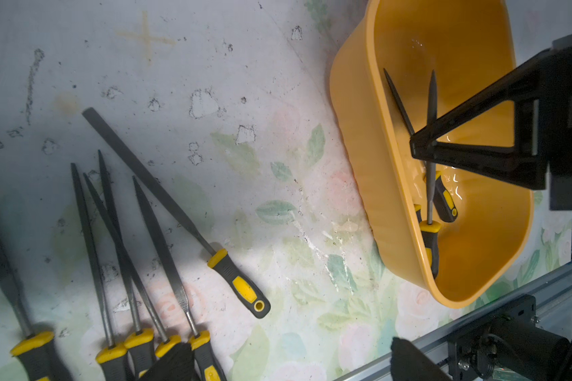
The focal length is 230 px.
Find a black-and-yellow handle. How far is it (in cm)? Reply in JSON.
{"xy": [249, 295], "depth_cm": 17.1}
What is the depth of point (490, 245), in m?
0.23
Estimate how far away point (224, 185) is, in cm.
17.4
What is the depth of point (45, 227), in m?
0.14
